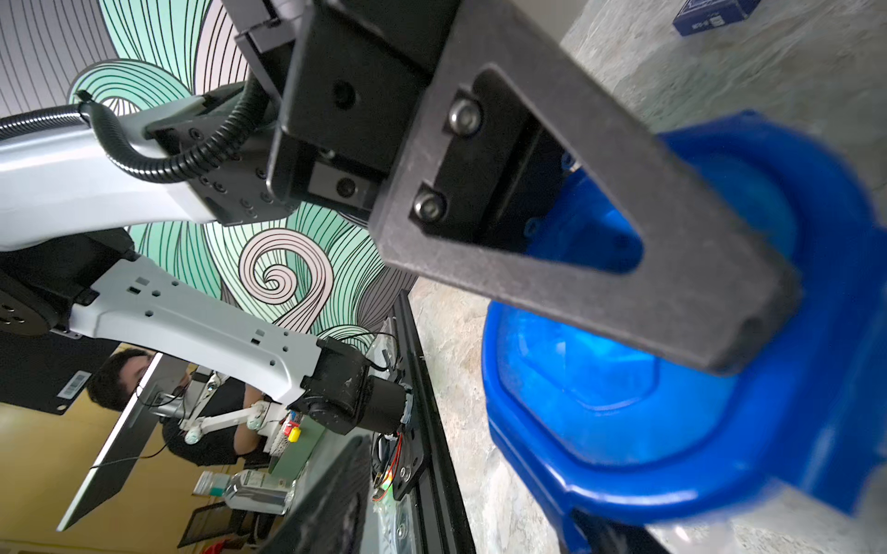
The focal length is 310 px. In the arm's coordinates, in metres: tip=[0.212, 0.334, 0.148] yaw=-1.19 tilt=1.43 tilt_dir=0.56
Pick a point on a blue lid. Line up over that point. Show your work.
Blue lid: pixel (586, 435)
Spot straight below the gripper: (686, 536)
Error right in the image ≈ 0.042 m (measured parallel to the ground, though from here the point appears left of the landing spot)
Error up in the image ≈ -0.008 m (measured parallel to the ground, though from here the point appears above the landing spot)
Image right, in the arm's axes = (cos(yaw), sin(yaw)) = (cos(-1.19), sin(-1.19)) = (0.372, -0.928)
Image up, in the arm's axes = (-sin(yaw), cos(yaw)) = (0.928, 0.372)
Move = error right × image right + error up × image up = 0.042 × (0.372, -0.928) + (-0.008) × (0.928, 0.372) = (0.008, -0.042) m
New position = tip + move = (0.212, 0.334) + (0.008, -0.042) = (0.220, 0.292) m
Length of the move = √(0.008² + (-0.042)²) = 0.043 m
Already lined up (within 0.02 m)? 0.043 ≥ 0.02, so no
